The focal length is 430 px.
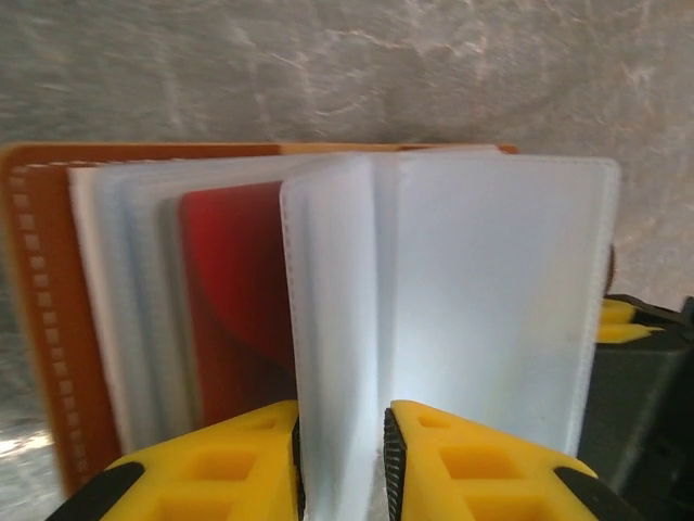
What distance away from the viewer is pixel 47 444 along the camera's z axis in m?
0.095

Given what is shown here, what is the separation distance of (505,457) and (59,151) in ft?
0.324

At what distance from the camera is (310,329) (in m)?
0.082

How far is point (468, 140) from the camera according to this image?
0.506 ft

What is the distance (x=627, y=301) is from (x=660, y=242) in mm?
171

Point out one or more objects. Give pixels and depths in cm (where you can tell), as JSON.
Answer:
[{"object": "upright pale pocket sheet", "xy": [336, 326]}, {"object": "red credit card", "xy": [233, 293], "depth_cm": 9.2}]

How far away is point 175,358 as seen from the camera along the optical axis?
8.8 cm

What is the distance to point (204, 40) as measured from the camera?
97 millimetres

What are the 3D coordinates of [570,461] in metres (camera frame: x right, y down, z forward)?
(0.035, 0.030, 0.064)

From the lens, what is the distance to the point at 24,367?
90 mm

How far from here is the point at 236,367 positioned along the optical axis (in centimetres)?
9.6

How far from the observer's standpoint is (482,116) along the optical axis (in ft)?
0.511

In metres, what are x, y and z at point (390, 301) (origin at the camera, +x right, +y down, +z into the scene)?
(0.014, 0.011, 0.119)

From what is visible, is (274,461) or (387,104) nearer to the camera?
(274,461)

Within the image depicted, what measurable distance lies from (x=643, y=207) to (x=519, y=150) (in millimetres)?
135

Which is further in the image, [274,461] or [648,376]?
[648,376]

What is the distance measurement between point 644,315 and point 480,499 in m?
0.111

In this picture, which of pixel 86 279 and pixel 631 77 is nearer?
pixel 86 279
